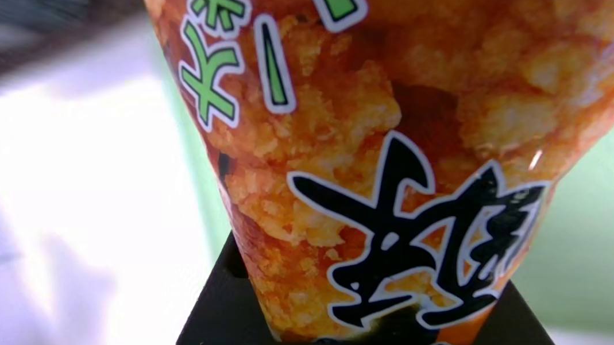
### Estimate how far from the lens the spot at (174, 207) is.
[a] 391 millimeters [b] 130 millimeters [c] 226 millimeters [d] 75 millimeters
[a] 391 millimeters

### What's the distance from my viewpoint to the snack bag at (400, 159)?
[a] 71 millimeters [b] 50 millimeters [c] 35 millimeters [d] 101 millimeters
[b] 50 millimeters

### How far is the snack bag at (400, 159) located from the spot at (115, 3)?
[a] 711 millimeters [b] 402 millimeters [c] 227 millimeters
[b] 402 millimeters

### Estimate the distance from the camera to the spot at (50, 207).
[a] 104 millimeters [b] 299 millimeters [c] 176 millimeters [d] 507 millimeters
[d] 507 millimeters

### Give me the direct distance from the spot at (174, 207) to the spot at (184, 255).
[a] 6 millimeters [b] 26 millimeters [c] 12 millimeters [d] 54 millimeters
[d] 54 millimeters

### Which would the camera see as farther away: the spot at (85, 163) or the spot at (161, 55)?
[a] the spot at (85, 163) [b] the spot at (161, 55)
[a] the spot at (85, 163)

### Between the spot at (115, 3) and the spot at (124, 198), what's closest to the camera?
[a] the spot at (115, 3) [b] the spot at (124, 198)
[a] the spot at (115, 3)

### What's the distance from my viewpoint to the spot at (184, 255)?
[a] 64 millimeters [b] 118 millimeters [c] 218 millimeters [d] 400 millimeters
[d] 400 millimeters

